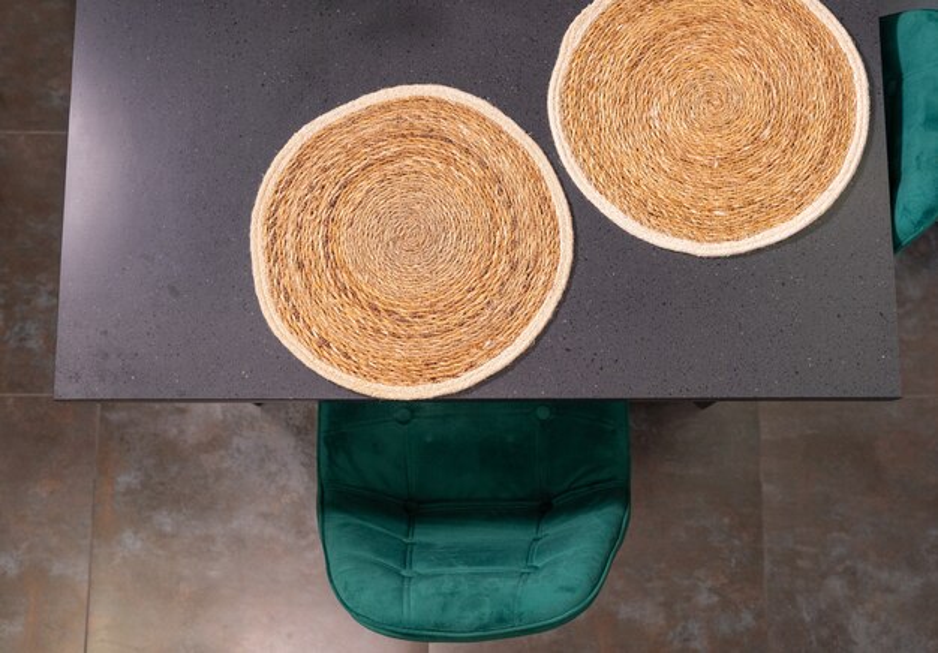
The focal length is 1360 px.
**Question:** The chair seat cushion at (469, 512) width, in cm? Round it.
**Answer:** ~42cm.

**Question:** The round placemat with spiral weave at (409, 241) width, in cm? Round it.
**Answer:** ~38cm.

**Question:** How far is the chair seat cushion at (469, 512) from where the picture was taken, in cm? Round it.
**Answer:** ~189cm.

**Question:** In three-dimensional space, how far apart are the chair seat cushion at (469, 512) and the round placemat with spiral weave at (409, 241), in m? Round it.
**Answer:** ~0.42m.

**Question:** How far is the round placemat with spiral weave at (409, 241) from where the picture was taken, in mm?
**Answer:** ~1684mm.

